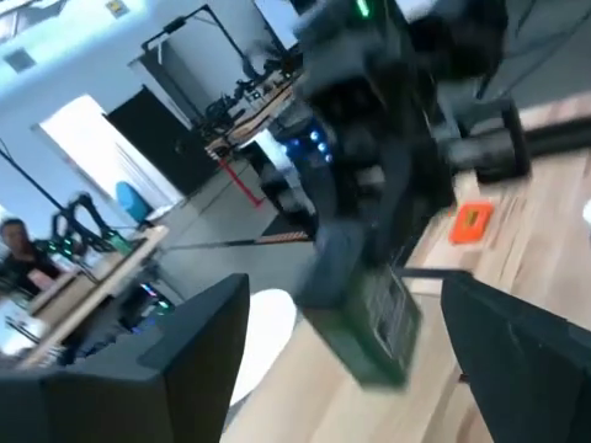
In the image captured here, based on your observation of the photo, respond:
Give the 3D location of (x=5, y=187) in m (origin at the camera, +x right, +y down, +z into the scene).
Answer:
(-2.912, -0.340, 4.126)

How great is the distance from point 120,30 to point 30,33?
92.7 centimetres

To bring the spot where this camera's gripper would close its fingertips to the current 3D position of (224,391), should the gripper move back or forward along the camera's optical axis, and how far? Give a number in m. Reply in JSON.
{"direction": "back", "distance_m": 0.022}

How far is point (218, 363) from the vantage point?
0.082 m

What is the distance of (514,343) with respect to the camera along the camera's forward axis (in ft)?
0.240

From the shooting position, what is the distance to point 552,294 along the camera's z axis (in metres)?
0.446

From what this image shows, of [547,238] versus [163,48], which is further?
[163,48]

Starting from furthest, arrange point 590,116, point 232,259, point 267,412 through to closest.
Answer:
point 232,259, point 590,116, point 267,412

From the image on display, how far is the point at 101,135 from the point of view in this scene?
16.327 ft

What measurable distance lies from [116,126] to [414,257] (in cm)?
493.4

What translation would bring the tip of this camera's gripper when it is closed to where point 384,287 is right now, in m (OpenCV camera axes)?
(0.034, 0.016, 0.110)

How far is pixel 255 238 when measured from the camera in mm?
3460

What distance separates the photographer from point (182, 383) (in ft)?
0.216

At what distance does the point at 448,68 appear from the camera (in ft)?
1.042

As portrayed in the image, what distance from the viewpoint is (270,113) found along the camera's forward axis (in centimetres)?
351.9

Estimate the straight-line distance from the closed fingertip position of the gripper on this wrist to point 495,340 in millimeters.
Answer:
39

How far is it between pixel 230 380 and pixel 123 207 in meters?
5.574

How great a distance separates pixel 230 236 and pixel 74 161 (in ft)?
8.042

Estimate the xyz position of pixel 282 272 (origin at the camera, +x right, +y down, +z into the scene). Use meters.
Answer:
(-0.084, 0.346, 2.712)

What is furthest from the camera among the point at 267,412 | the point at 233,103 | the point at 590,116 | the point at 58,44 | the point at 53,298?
the point at 58,44

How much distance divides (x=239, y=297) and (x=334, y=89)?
190mm

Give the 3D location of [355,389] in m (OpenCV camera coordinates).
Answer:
(0.050, 0.140, 0.328)

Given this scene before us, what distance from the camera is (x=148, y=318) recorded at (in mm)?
2297

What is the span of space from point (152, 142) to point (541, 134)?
15.904 ft

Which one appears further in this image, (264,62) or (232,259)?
(264,62)

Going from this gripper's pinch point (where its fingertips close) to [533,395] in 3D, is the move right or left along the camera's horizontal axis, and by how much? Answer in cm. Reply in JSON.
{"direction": "right", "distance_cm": 2.7}

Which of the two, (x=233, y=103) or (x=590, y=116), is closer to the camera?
(x=590, y=116)
